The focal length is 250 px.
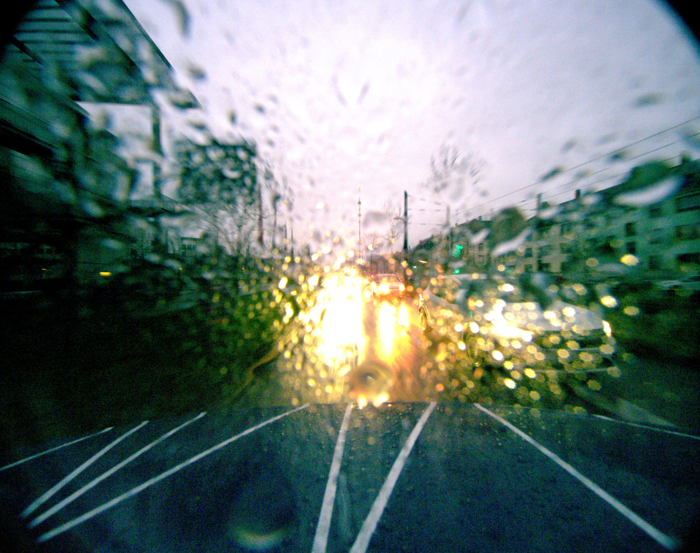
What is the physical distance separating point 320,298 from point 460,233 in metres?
67.4

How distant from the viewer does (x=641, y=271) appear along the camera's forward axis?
30.4m

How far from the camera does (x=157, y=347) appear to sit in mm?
5143

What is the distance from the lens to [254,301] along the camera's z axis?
46.0 ft

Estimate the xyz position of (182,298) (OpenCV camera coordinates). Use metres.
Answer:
(-11.93, 1.36, 17.40)

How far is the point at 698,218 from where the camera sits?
25787 millimetres

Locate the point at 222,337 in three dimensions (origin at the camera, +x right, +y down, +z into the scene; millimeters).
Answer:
(-3163, 1430, 6056)

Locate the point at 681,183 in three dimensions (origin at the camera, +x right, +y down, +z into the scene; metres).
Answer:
(37.13, -10.76, 27.64)

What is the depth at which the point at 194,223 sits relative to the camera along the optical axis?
40.9ft

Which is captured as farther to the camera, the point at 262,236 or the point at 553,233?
the point at 553,233

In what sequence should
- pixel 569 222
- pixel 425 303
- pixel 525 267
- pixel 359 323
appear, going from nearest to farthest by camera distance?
pixel 425 303 → pixel 359 323 → pixel 569 222 → pixel 525 267

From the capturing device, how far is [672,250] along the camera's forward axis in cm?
2779

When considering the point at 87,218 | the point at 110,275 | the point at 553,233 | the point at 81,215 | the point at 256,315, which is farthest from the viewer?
the point at 553,233

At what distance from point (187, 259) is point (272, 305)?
221 ft

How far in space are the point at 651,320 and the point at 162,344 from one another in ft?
41.5

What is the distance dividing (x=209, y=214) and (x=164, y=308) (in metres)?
9.73

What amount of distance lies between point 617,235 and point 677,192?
6990 millimetres

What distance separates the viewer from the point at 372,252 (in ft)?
131

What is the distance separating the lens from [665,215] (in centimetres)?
2831

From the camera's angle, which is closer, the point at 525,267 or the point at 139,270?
the point at 139,270

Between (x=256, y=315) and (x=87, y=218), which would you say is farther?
(x=87, y=218)

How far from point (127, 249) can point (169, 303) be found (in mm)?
5931

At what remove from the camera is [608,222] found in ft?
112
